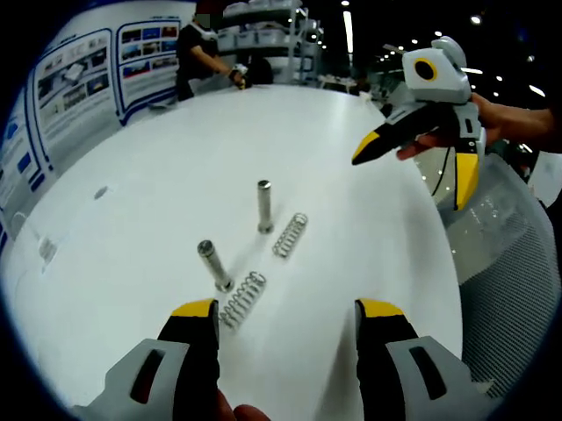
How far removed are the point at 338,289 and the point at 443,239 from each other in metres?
0.19

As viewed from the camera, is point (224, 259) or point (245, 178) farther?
point (245, 178)

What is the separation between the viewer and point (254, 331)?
4.76 inches

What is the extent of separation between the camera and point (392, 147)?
18.0 centimetres

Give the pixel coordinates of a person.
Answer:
[198, 57]

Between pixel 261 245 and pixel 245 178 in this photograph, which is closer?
pixel 261 245

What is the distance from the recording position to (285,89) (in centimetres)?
105.7

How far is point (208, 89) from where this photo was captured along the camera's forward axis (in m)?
1.10

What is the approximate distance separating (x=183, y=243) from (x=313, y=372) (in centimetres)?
17.0

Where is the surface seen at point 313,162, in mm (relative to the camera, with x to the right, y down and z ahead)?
(50, -88, 302)

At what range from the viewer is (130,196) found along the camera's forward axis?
0.734 ft

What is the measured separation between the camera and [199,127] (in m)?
0.44

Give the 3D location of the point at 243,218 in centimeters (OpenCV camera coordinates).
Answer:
(-4.5, 0.4, 20.4)

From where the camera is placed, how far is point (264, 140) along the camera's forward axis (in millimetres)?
361

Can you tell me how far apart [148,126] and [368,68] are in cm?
649.8

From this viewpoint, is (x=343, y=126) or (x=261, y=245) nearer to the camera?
(x=261, y=245)

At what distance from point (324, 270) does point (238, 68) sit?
135.3 centimetres

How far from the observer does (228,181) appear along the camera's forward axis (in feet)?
0.83
